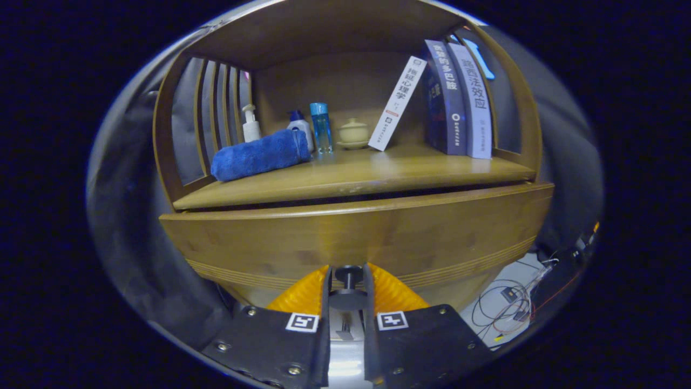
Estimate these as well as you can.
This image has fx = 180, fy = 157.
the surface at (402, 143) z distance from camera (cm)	44
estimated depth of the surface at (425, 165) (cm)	19
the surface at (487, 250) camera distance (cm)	14
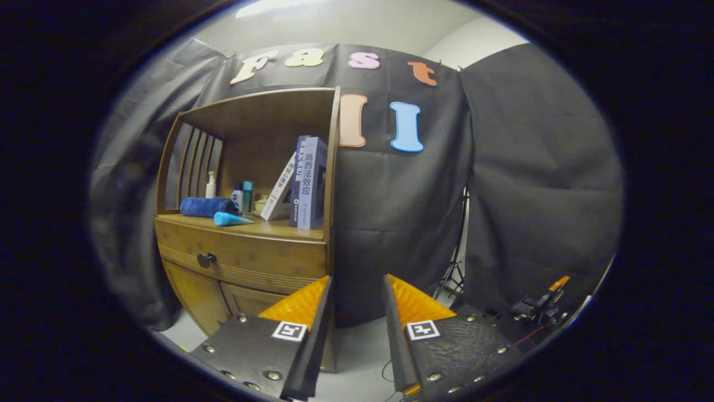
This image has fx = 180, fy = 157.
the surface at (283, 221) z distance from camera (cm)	53
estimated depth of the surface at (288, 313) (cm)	8
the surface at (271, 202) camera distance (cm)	52
